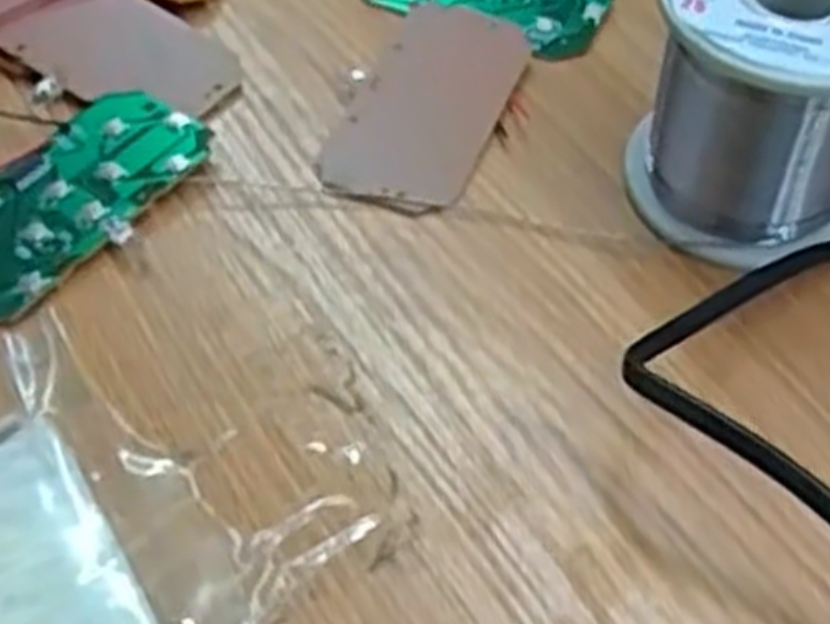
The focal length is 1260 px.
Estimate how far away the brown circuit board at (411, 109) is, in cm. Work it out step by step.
Endpoints: (471, 9), (373, 202)
Physical size ≈ 5.9 cm
Size in pixels = √((471 - 373)² + (202 - 9)²) = 216 px
Depth = focal length · physical size / size in pixels = 1260 · 5.9 / 216 = 34.4 cm
